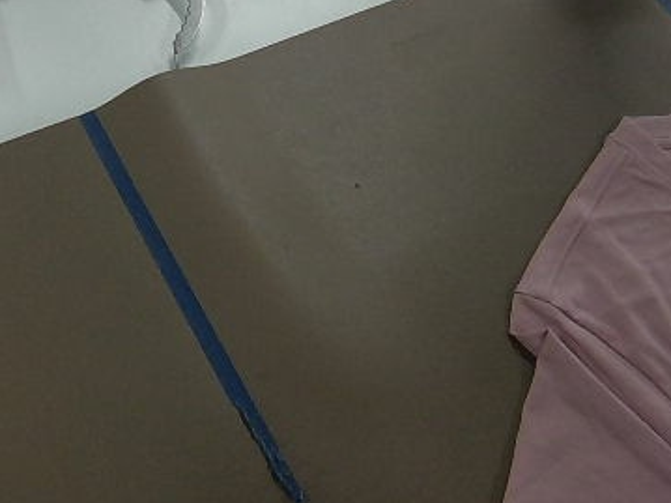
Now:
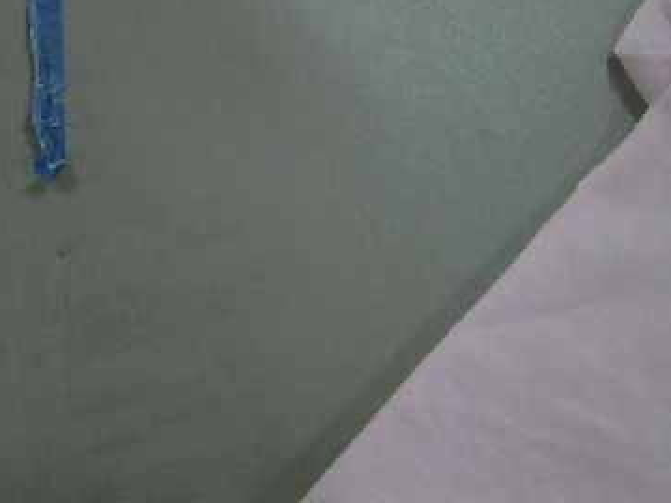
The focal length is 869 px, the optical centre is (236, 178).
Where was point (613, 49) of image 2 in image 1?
[510, 331]
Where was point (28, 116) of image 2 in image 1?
[273, 472]
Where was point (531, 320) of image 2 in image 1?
[529, 487]
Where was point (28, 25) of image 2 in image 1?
[246, 424]
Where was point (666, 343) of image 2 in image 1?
[585, 474]
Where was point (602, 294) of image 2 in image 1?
[552, 462]
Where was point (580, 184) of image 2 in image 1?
[522, 410]
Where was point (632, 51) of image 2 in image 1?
[519, 332]
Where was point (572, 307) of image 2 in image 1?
[543, 473]
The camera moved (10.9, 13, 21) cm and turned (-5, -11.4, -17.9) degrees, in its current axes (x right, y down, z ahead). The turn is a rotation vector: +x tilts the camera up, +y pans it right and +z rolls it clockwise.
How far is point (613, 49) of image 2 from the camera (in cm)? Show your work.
In image 1: (510, 331)
Lens distortion: small
With the camera's turn undone = (510, 331) rotated by (5, 11.4, 17.9) degrees = (651, 373)
Disparity in y = 373 - 49 = 324 px
Pixels from centre = 373 - 178 = 195 px
Depth = (focal length · move down - pixels from centre · move ahead) / disparity = (869 · 13 - 195 · 21) / 324 = (11297 - 4095) / 324 = 7202 / 324 = 22.2 cm
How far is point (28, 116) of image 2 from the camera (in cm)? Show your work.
In image 1: (273, 472)
Lens distortion: small
With the camera's turn undone = (273, 472) rotated by (5, 11.4, 17.9) degrees = (363, 419)
Disparity in x = 363 - 28 = 335 px
Pixels from centre = 363 - 236 = 127 px
Depth = (focal length · move right - pixels from centre · move ahead) / disparity = (869 · 10.9 - 127 · 21) / 335 = (9472.1 - 2667) / 335 = 6805.1 / 335 = 20.3 cm
